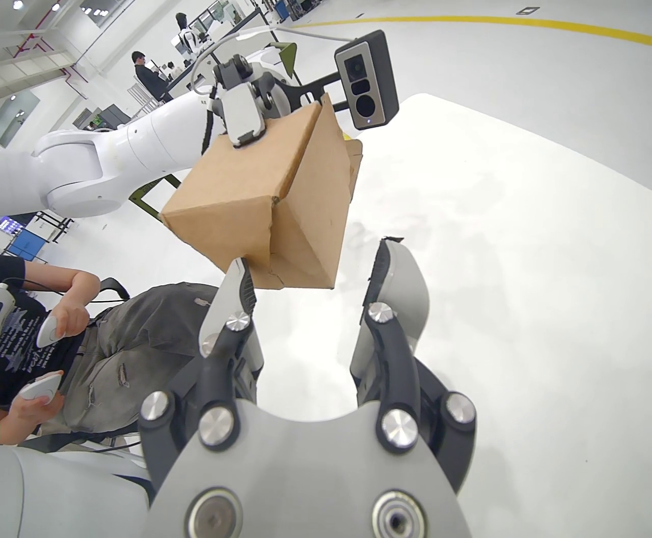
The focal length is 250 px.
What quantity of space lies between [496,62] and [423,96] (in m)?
1.22

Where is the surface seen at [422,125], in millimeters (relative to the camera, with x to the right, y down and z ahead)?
(190, -245, 445)

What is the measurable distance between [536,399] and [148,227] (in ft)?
9.60

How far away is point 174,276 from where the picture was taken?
5.619 feet

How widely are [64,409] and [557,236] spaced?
3.613 ft

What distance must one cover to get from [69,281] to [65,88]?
4.92 metres

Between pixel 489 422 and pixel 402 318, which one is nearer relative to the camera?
pixel 402 318

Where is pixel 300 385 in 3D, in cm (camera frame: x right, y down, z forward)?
(-2.7, 17.5, 32.7)

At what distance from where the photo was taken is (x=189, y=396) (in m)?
0.07

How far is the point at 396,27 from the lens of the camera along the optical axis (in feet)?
6.19

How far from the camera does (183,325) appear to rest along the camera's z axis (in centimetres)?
61.5

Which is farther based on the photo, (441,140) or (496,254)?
(441,140)

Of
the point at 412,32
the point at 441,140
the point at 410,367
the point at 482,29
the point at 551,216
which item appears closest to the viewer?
the point at 410,367

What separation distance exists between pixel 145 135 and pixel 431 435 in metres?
0.41

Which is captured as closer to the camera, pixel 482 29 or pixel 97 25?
pixel 482 29

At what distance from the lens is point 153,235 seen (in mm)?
2252

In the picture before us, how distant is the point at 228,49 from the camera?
3.529 feet

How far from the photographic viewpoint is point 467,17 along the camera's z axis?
1.50m

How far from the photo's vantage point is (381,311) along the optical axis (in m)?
0.09

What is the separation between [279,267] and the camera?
146 millimetres

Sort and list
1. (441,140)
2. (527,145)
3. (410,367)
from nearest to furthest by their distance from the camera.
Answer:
(410,367) < (527,145) < (441,140)

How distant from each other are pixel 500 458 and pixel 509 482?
0.060ft

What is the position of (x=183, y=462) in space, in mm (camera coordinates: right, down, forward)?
(-30, 45, 50)
